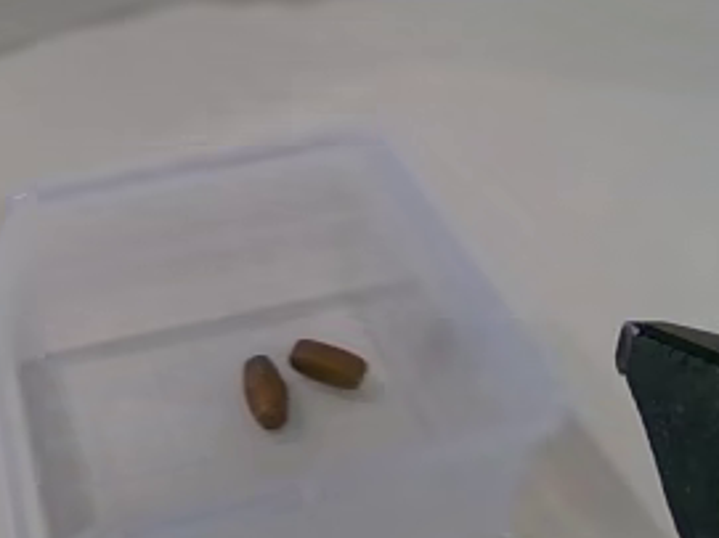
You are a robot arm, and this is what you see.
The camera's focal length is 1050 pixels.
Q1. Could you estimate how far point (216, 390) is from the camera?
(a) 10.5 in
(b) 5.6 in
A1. a

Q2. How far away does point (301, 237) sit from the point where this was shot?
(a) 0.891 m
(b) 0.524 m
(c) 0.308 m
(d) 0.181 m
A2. c

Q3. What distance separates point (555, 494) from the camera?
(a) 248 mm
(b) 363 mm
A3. a

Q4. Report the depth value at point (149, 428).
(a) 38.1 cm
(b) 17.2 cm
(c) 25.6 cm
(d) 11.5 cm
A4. c

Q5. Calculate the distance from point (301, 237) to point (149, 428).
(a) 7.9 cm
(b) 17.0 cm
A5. a

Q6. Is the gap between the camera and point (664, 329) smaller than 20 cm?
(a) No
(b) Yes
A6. b

